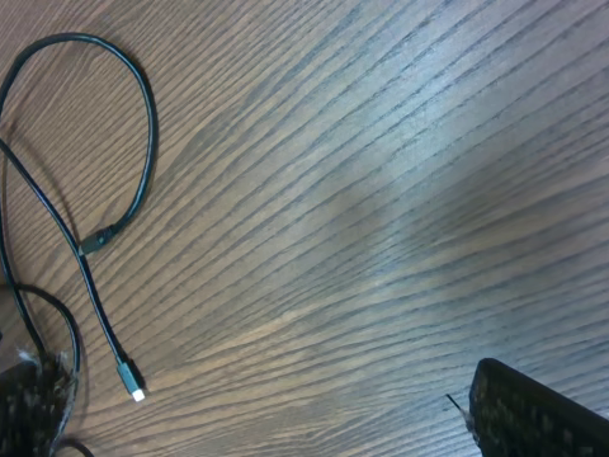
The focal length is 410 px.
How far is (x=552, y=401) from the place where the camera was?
0.07 meters

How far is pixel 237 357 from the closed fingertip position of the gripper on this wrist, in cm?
17.9

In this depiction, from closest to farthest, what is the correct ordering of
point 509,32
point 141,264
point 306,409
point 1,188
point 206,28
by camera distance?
1. point 509,32
2. point 206,28
3. point 306,409
4. point 141,264
5. point 1,188

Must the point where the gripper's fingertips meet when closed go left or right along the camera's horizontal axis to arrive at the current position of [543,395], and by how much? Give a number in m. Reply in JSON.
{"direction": "right", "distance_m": 0.051}

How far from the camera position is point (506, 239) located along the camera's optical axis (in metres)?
0.20

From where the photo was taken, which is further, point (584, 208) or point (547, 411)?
point (584, 208)

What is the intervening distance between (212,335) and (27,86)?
22.1 centimetres

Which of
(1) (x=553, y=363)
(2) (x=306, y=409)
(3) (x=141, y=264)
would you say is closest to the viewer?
(1) (x=553, y=363)

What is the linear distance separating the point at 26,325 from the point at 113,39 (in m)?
0.24

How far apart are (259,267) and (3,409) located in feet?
0.58

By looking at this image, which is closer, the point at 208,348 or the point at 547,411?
the point at 547,411

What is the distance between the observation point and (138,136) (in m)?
0.26

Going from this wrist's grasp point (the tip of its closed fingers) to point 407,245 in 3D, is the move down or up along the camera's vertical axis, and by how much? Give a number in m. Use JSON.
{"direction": "up", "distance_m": 0.026}

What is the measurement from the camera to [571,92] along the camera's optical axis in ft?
0.59

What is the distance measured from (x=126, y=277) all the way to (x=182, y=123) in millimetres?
117

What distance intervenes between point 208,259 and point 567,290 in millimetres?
190

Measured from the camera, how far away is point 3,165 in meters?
0.30

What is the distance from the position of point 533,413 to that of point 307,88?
17.9 centimetres

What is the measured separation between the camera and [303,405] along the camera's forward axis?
254mm

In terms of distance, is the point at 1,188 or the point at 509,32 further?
the point at 1,188

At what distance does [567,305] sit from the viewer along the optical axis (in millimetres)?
197

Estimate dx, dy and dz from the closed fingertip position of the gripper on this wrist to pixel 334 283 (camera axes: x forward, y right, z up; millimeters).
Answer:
(137, 23, 4)

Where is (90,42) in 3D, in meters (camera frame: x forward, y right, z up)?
(0.254, -0.138, 0.120)

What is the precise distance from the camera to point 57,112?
27.3 centimetres

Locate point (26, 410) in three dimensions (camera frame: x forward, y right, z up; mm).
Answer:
(75, -54, -35)

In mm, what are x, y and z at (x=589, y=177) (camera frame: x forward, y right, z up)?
(185, 122, 22)

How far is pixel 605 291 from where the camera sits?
19.1 centimetres
